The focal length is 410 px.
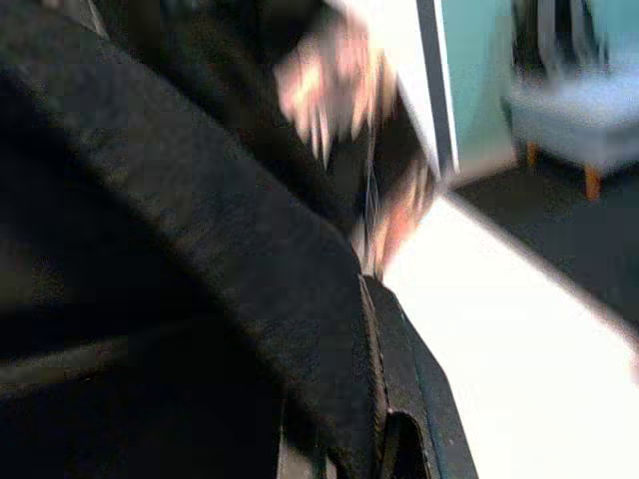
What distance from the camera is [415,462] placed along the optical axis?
60 millimetres

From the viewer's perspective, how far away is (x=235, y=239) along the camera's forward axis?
0.063 metres

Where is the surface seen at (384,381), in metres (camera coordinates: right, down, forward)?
(0.010, 0.025, 0.066)

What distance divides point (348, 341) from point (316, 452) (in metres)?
0.018

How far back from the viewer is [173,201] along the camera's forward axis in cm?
6.0

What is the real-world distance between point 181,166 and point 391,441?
0.054 metres

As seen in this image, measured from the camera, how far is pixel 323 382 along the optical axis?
64 mm

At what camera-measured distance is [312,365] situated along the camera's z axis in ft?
0.209

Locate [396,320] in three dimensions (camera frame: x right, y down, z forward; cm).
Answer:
(1.4, 1.7, 7.6)

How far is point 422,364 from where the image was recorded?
0.071 meters

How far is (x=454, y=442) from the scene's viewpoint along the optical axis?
63mm

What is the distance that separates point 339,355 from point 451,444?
0.022 metres

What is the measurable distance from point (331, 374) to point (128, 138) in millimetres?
48

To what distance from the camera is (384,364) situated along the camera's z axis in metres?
0.067
